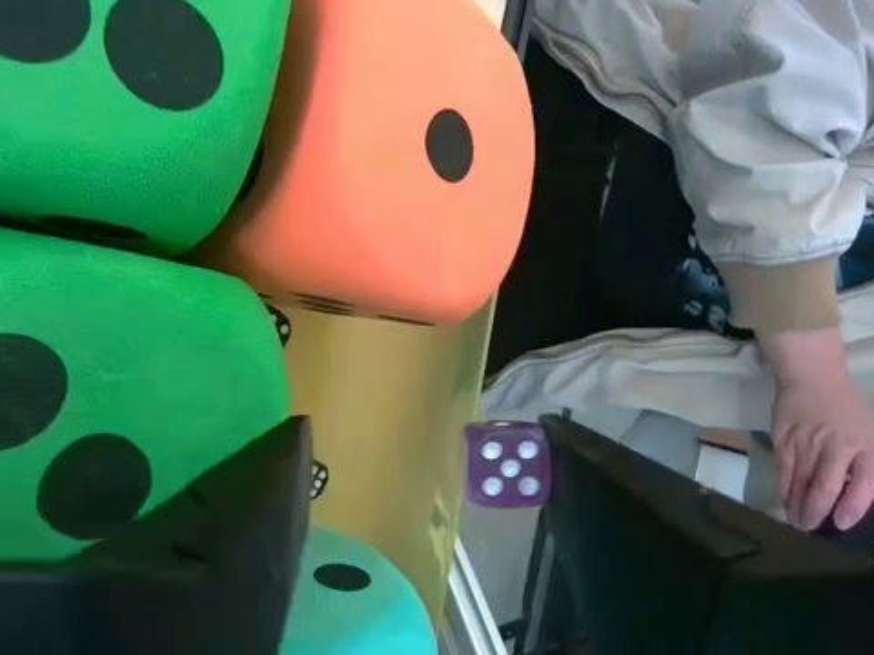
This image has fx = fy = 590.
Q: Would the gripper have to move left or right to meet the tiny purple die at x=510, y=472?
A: Right.
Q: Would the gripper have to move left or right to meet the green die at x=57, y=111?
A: Left.
